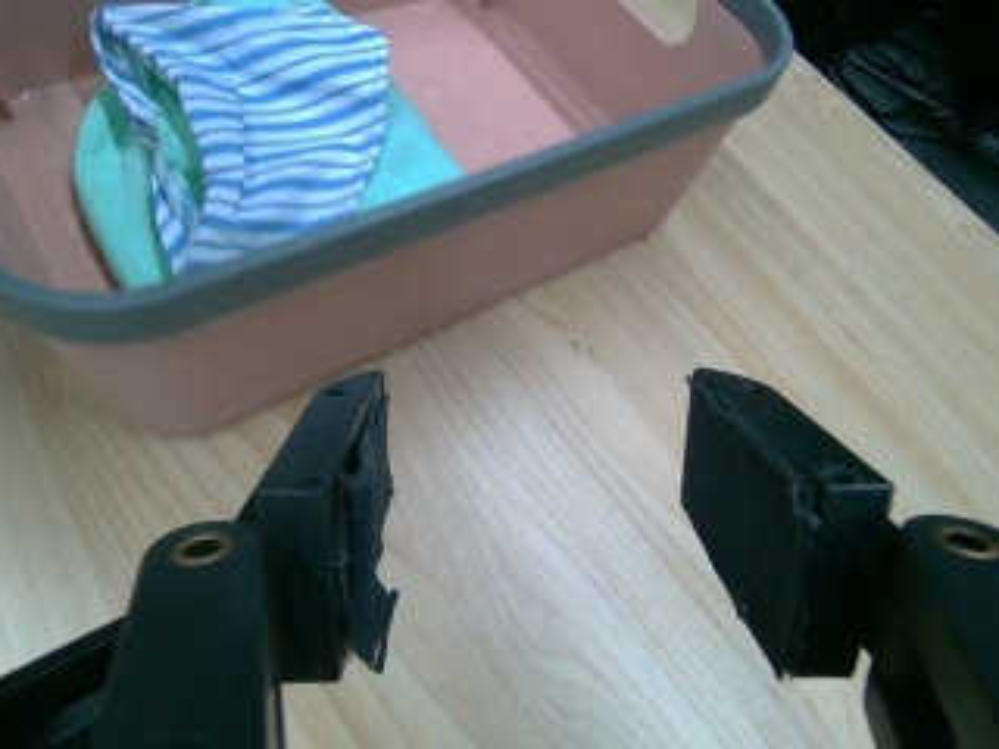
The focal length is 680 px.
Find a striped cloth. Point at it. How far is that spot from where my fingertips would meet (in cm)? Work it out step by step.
Where the fingertips would meet: at (533, 413), depth: about 11.2 cm
Striped cloth: at (273, 73), depth: about 26.1 cm
Ahead = object depth - fingertip depth = 26.1 - 11.2 = 14.9 cm
Right of the fingertips: about -8.8 cm
Down from the fingertips: about -12.3 cm
Distance = sqrt(ahead^2 + right^2 + down^2) = sqrt(14.9^2 + (-8.8)^2 + (-12.3)^2) = 21.2 cm
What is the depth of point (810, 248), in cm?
32.1
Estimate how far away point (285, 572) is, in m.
0.07
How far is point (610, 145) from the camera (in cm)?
20.0
